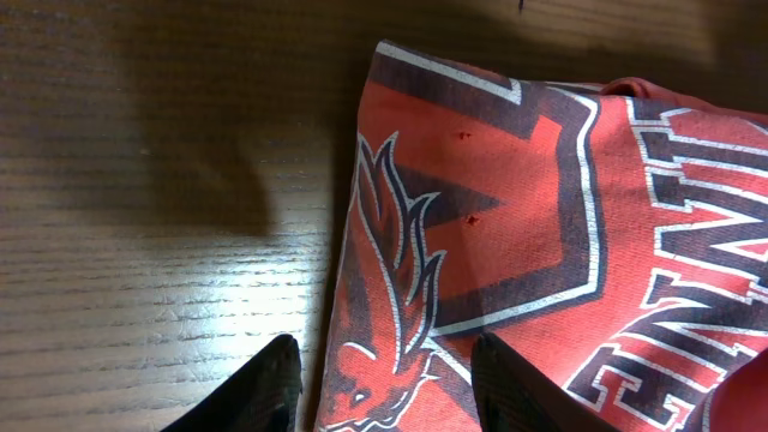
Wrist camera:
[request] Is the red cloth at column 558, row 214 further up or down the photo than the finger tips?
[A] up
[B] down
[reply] A
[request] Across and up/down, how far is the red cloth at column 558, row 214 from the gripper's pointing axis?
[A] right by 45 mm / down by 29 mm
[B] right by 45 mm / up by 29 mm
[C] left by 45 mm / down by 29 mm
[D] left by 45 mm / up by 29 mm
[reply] B
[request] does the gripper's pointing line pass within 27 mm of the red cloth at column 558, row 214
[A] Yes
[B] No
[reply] B
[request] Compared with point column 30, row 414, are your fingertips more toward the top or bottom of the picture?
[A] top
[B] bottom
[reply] A
